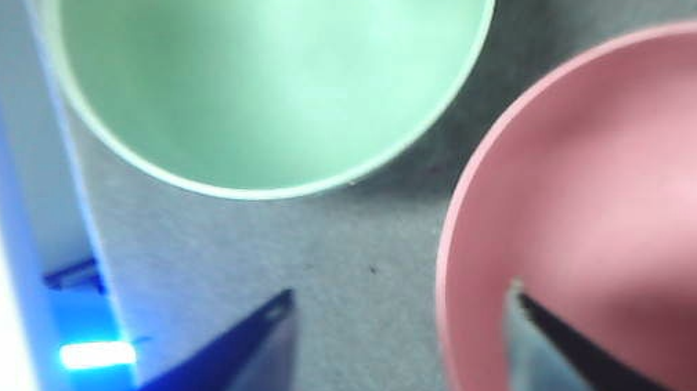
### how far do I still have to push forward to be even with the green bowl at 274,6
~16.1 centimeters

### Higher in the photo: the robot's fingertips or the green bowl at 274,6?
The green bowl at 274,6

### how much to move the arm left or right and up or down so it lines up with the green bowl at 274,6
Left: 5.4 centimeters, then up: 4.7 centimeters

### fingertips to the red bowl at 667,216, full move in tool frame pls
Right: 9.9 centimeters, then down: 2.3 centimeters, then forward: 9.7 centimeters

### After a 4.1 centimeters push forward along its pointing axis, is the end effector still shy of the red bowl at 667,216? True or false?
True

